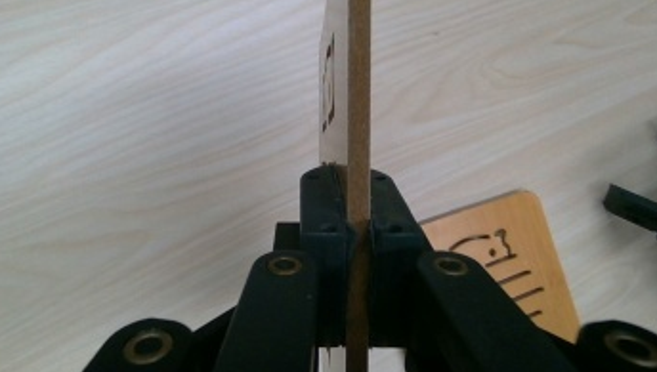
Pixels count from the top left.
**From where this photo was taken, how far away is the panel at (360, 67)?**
Depth: 79mm.

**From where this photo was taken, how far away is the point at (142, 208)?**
Depth: 253mm.

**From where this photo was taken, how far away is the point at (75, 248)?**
Depth: 240mm.

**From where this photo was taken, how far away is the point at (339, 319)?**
Depth: 81mm.

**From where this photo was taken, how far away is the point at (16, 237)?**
Depth: 232mm.

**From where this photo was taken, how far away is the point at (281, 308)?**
Depth: 63mm.

